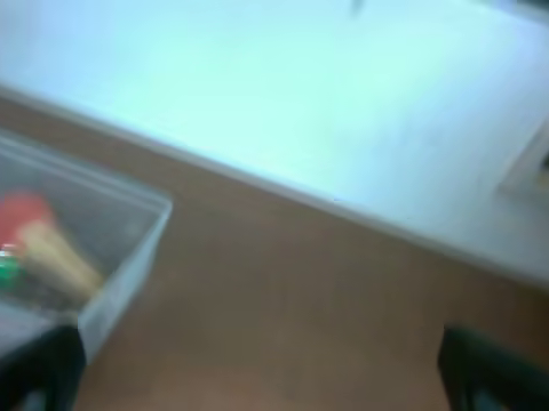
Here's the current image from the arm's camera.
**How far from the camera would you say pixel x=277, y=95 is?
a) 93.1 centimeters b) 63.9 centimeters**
b

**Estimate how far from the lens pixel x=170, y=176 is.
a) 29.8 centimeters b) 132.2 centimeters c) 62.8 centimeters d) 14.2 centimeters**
c

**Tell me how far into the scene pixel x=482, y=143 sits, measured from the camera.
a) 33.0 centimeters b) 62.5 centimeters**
b

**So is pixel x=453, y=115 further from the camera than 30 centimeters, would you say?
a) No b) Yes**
b

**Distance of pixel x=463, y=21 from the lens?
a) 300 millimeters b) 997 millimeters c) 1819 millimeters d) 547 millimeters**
d

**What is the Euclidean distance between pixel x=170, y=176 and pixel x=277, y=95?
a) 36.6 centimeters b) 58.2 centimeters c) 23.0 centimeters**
c

